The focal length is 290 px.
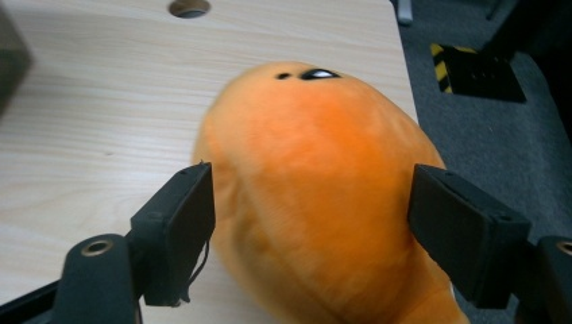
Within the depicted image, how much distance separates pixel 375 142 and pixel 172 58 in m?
0.256

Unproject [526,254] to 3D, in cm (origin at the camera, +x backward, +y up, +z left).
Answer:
(-6.3, -2.0, -5.2)

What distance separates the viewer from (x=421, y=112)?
3.851 feet

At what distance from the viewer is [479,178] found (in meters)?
1.020

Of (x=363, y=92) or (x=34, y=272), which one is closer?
(x=363, y=92)

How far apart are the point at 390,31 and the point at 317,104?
29.5cm

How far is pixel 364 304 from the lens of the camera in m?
0.097

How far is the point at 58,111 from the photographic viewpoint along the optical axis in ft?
0.808

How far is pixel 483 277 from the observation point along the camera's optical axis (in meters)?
0.065

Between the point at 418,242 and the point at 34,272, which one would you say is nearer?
the point at 418,242

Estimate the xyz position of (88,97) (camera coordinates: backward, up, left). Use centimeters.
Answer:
(-25.7, 5.6, 17.4)

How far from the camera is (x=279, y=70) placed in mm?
122

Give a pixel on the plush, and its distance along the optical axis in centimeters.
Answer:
[317,188], 9.9 centimeters

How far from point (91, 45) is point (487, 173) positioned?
1186 mm

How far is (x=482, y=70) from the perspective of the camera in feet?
4.377

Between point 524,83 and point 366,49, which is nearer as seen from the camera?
point 366,49

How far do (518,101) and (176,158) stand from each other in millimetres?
1497

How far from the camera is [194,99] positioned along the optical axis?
0.864 feet
